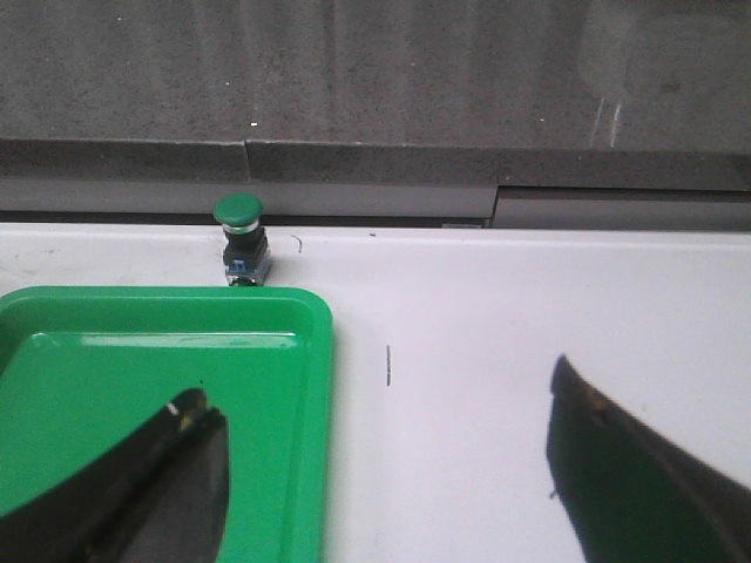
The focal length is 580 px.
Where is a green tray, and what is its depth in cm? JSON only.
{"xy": [95, 358], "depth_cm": 43.8}
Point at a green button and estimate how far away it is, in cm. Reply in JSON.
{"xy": [238, 210], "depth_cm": 45.8}
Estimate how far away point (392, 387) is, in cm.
42.4
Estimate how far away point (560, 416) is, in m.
0.108
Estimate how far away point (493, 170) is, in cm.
51.3
